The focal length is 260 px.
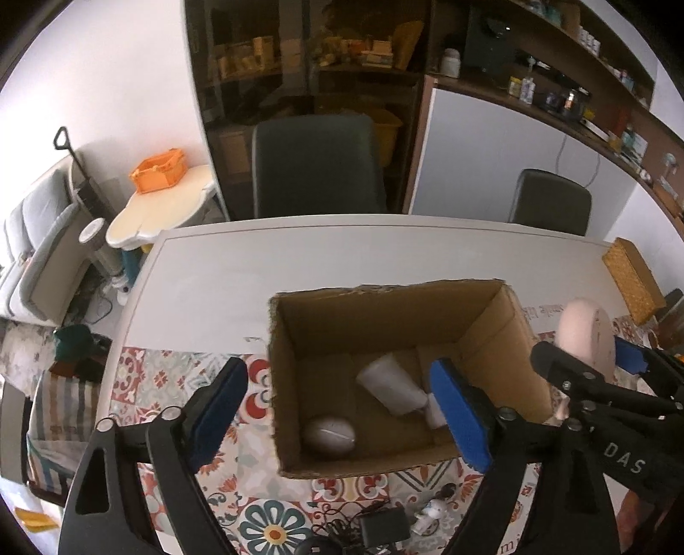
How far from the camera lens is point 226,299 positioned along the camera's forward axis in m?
0.40

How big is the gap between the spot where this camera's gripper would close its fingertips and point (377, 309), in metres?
0.12

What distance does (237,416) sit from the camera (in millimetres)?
295

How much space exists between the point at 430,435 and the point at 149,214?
4.390ft

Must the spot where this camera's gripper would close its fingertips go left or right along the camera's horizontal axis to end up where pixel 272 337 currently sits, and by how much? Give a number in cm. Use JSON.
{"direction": "left", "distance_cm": 5.2}

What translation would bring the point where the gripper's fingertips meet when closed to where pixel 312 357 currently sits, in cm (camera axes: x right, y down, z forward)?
(-3.5, 5.2, 20.1)

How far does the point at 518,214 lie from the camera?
53.4 cm

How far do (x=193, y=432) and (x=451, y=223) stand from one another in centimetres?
58.1

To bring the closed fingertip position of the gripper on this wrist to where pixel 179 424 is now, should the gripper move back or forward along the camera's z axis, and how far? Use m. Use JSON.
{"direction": "back", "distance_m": 0.070}

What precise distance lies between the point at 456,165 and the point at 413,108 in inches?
11.09

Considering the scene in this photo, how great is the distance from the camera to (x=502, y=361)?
0.24 m

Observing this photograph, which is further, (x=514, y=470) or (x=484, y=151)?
(x=484, y=151)

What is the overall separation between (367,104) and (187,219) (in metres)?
0.86

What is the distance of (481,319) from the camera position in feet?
0.93

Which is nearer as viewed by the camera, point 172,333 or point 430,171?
point 172,333

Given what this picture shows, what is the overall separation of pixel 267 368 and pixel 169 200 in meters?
1.14

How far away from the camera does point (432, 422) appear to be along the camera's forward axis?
0.27m

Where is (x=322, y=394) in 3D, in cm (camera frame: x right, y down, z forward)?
(-2.1, 13.0, 30.7)

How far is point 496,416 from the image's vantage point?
6.6 centimetres

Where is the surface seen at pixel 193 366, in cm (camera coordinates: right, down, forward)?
(-21.3, 11.2, 33.2)

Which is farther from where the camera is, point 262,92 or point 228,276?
point 262,92

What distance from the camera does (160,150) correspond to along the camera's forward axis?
1091 mm

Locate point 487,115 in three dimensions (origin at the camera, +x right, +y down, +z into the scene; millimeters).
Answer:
(532, -626, 677)

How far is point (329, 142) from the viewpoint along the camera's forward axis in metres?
0.69

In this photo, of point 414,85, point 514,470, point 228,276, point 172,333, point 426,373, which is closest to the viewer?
point 514,470

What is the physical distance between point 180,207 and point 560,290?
1.37 m

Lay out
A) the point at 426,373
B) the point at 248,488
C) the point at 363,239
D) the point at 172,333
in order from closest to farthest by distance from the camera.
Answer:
1. the point at 248,488
2. the point at 426,373
3. the point at 172,333
4. the point at 363,239
